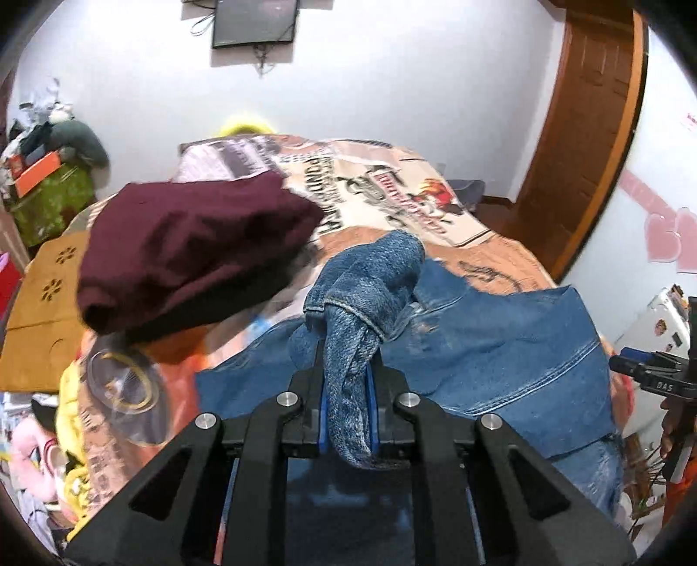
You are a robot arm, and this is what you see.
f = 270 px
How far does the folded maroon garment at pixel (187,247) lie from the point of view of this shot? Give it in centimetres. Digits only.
20.3

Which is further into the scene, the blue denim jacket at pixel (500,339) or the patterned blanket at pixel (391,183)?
patterned blanket

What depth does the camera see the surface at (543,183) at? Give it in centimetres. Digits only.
162.0

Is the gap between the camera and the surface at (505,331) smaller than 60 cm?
yes

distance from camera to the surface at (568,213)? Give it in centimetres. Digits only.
144.5

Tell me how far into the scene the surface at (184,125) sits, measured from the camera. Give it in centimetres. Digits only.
103.7

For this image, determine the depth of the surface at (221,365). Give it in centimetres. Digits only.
26.7

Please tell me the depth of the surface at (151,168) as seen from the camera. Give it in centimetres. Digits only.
111.4

